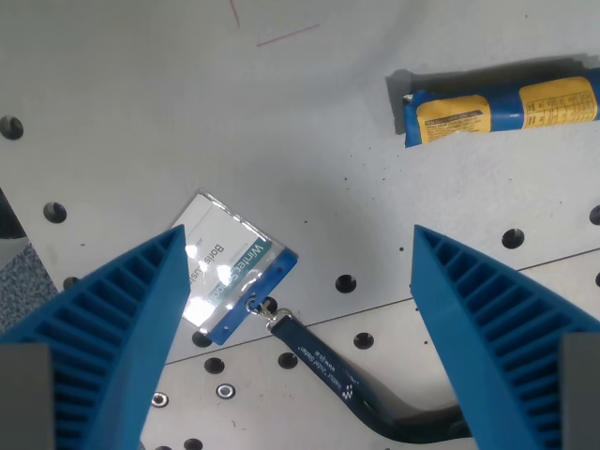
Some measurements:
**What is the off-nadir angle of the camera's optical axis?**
23 degrees

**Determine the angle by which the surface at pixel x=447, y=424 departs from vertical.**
13 degrees

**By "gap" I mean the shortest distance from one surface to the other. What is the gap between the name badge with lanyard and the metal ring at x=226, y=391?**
6.9 centimeters

